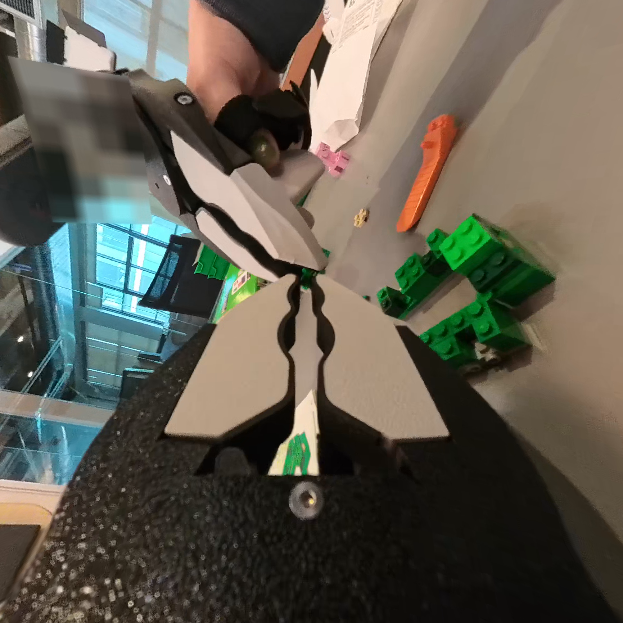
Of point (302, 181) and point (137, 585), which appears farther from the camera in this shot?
point (302, 181)

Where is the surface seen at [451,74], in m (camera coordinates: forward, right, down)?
(0.198, 0.098, -0.167)

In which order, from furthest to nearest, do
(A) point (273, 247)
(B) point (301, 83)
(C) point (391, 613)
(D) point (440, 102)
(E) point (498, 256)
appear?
(B) point (301, 83) → (D) point (440, 102) → (A) point (273, 247) → (E) point (498, 256) → (C) point (391, 613)

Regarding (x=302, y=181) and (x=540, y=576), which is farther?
(x=302, y=181)

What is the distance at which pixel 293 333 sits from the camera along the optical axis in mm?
105

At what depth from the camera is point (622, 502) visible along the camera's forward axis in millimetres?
76

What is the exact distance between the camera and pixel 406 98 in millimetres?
252

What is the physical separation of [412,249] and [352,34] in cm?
31.6

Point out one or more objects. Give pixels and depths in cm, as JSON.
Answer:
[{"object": "orange brick separator", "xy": [429, 173], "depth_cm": 17.9}, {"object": "C-shaped green lego build", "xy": [481, 289], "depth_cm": 10.5}]

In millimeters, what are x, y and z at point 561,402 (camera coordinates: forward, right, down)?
(92, 76, 27)

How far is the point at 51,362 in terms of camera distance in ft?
15.35

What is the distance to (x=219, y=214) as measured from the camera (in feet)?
0.53

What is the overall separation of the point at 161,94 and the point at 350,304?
12.0cm

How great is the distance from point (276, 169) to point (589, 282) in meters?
0.13

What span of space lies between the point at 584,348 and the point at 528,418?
2.7cm

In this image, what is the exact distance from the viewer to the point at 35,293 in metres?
4.07

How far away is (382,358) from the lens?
85mm

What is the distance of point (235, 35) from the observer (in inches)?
6.05
